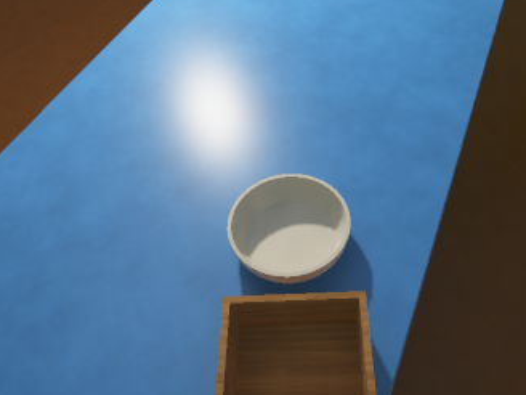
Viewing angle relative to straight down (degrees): 38
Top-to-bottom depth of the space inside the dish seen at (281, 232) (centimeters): 3.6
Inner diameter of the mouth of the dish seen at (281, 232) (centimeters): 13.8
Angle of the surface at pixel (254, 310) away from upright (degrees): 0
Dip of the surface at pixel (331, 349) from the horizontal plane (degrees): 0
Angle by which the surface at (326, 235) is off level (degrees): 0
